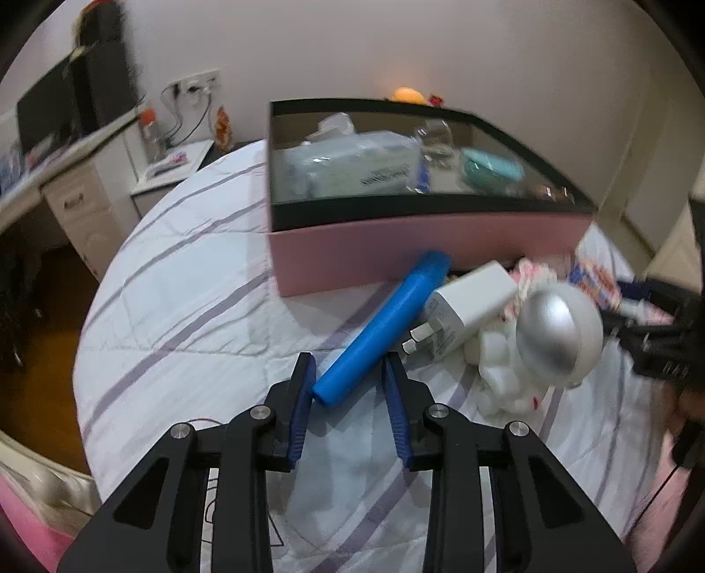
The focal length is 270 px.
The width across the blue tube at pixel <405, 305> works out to 14 millimeters.
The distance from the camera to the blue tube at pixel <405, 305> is 122 millimeters.
